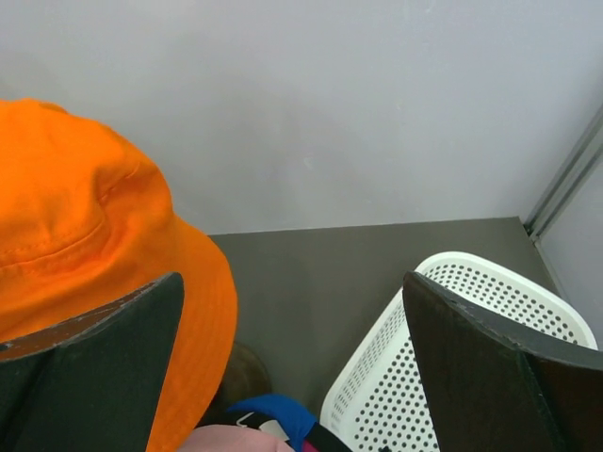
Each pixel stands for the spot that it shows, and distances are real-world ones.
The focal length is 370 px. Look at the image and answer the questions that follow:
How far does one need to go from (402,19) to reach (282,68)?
150 millimetres

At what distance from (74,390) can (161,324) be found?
0.048 metres

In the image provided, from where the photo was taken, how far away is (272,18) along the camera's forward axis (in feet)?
1.345

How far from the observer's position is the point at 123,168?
0.641 ft

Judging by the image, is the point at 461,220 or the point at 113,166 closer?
the point at 113,166

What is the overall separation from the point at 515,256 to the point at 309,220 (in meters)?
0.372

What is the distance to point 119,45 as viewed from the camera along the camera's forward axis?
0.428 meters

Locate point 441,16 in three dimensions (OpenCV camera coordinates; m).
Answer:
(0.159, -0.241, 0.414)

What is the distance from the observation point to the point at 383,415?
1.626 ft

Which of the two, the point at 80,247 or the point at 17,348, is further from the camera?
the point at 80,247

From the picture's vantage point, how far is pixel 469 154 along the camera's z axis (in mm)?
577

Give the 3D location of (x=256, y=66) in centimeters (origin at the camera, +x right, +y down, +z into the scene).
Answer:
(-5.5, -20.1, 45.4)

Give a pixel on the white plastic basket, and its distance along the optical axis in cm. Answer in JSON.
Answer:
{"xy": [388, 400], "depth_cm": 51.2}

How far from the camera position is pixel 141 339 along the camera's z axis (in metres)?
0.108

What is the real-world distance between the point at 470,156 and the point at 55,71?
0.591 m

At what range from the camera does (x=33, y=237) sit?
6.40 inches

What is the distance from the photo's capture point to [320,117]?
0.516 m

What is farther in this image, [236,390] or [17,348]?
[236,390]
